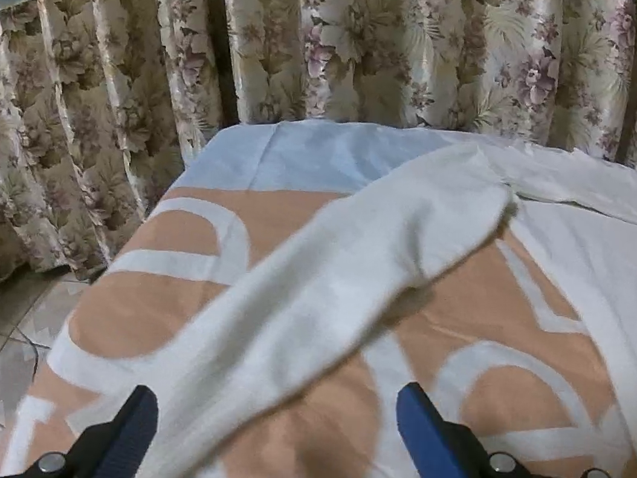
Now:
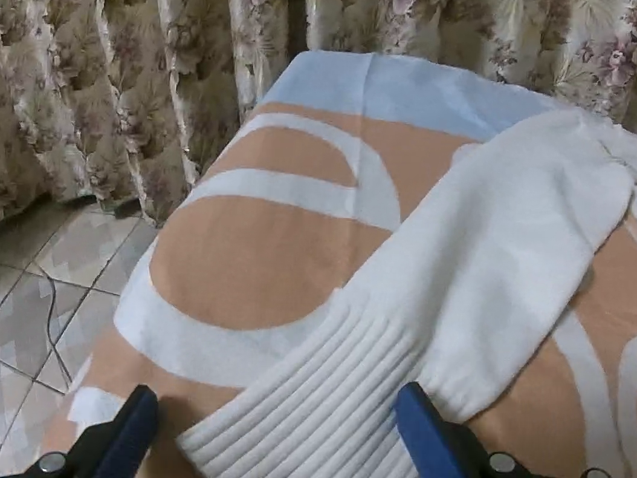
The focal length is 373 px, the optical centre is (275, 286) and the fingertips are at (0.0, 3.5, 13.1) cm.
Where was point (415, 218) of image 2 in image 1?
[253, 272]
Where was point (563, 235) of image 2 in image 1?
[384, 265]
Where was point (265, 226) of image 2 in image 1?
[141, 292]
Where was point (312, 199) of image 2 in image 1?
[179, 268]
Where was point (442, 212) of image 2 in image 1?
[275, 263]
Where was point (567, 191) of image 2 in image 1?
[423, 223]
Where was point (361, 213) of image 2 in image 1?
[214, 275]
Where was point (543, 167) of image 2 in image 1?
[403, 205]
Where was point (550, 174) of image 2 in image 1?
[407, 211]
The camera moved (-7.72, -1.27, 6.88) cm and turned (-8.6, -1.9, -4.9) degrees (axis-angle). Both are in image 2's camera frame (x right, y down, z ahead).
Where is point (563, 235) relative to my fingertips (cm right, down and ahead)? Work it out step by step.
In image 1: (384, 265)
Lens distortion: too large to triangulate
Depth ≈ 15.5 cm
Right of the camera ≈ 15.6 cm
Down from the camera ≈ -2.7 cm
From the fingertips = (right, down, depth) - fingertips = (15.6, -2.7, 15.5) - (0.0, 3.5, 13.1) = (15.6, -6.2, 2.4) cm
Between the fingers? no
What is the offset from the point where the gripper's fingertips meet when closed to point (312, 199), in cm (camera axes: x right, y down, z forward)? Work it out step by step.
In image 1: (179, 268)
Lens distortion: small
Corrected for the turn = (179, 268) rotated by (8.6, 1.9, 4.9) degrees = (195, 204)
Parallax in x = 195 - 312 = -117 px
Pixels from centre = 195 - 275 = -80 px
Depth = (focal length · move right - pixels from centre · move ahead) / parallax = (373 · (-7.72) - (-80) · 6.88) / (-117) = (-2879.56 - (-550.4)) / (-117) = -2329.16 / (-117) = 19.9 cm
Right of the camera = (x - centre x) · depth / focal length = (312 - 275) · 19.9 / 373 = 2.0 cm
Down from the camera = (y - centre y) · depth / focal length = (199 - 286) · 19.9 / 373 = -4.6 cm
From the fingertips = (right, down, depth) - fingertips = (2.0, -4.6, 19.9) - (0.0, 3.5, 13.1) = (2.0, -8.1, 6.8) cm
Between the fingers? no
